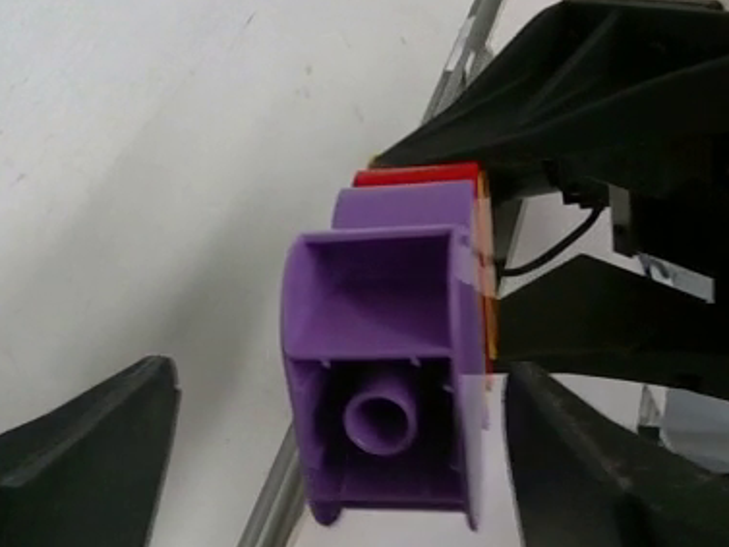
> Distance from the purple block at <378, 304> to the spot at <66, 176>?
A) 10 cm
B) 15 cm
C) 7 cm
D) 23 cm
D
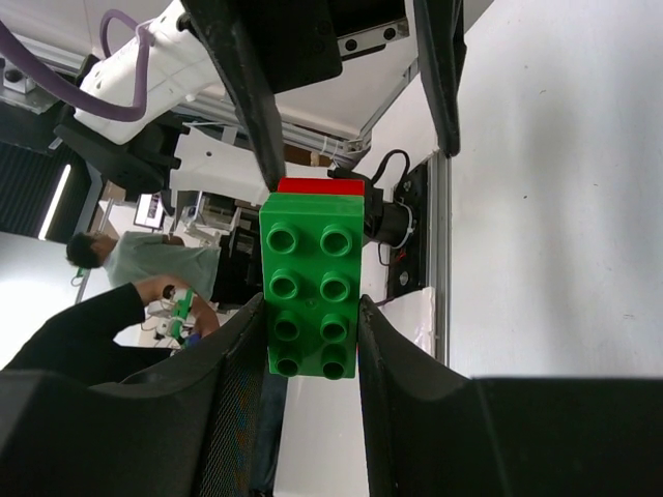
> Distance from the spot at <530, 315> to the studded top green block at <311, 285>?
A) 31 cm
B) 22 cm
A
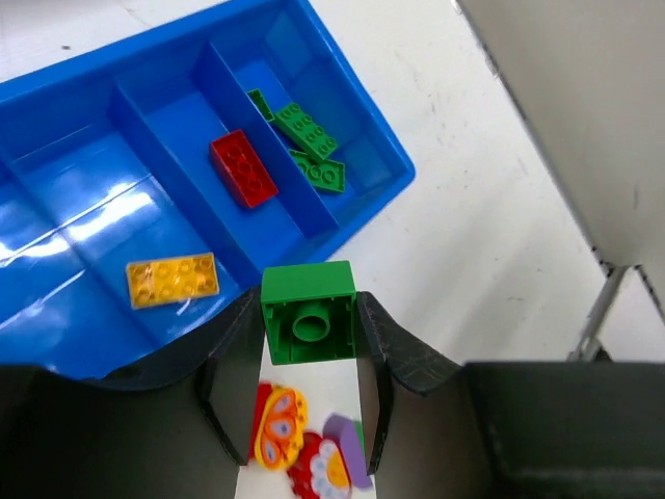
> Distance from the spot at <421, 471> to the green block at <309, 327>?
A) 9 cm
B) 5 cm
A
